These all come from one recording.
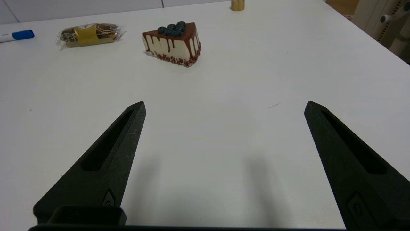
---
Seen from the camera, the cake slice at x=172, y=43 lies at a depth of 319 millimeters.
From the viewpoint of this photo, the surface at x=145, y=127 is 251 millimeters away.
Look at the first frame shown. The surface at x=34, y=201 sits 193 millimeters from the camera.
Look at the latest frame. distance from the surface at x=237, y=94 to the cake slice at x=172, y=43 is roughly 131 millimeters
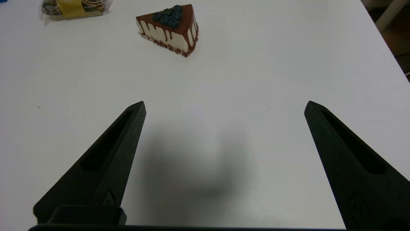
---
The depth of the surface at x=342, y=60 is 315 millimeters.
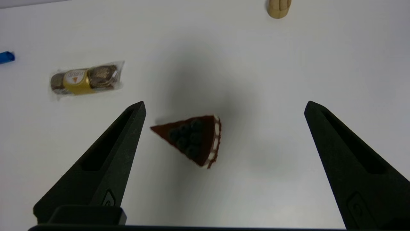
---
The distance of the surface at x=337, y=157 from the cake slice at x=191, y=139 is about 192 millimeters.
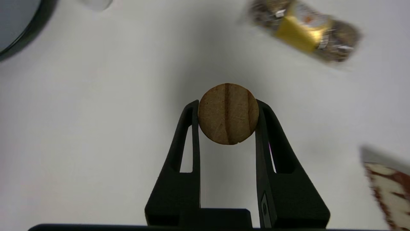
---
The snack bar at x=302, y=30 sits 220 millimeters from the camera.
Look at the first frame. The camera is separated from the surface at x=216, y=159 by 211 millimeters.
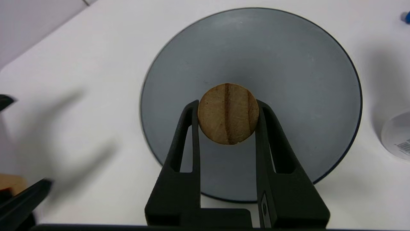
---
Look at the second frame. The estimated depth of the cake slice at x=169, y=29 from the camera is 301 millimeters.
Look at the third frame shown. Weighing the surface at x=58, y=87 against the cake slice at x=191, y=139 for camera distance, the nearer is the cake slice at x=191, y=139.
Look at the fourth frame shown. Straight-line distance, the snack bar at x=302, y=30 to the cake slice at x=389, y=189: 190 millimeters.
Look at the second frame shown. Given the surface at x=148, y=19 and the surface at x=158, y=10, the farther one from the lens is the surface at x=158, y=10.
